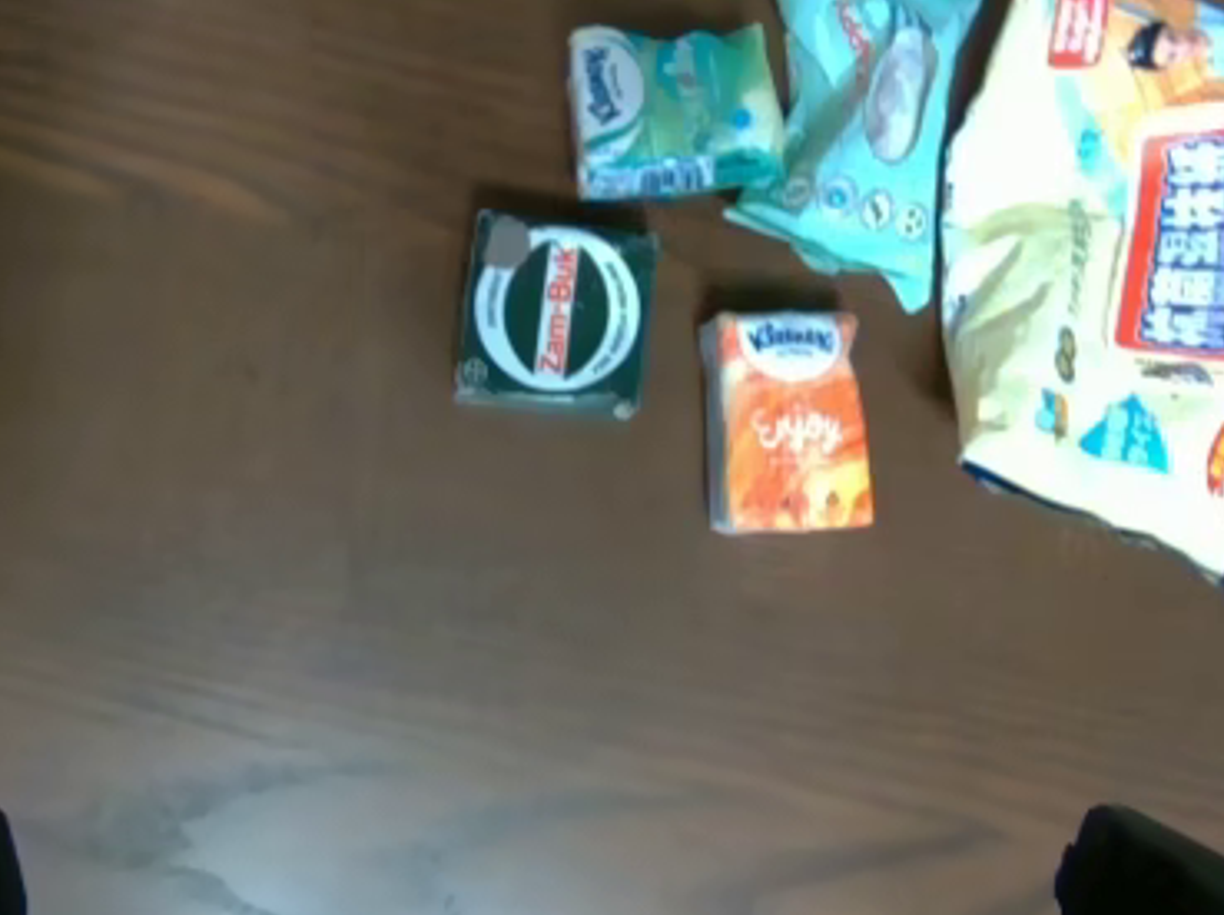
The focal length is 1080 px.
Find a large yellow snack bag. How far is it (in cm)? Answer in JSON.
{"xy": [1122, 240], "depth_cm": 38.2}
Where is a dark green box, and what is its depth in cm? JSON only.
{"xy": [555, 313], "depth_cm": 36.4}
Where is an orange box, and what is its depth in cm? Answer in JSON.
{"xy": [787, 422], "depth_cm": 35.9}
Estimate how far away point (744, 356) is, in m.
0.360
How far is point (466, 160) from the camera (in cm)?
39.0
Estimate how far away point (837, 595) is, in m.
0.392
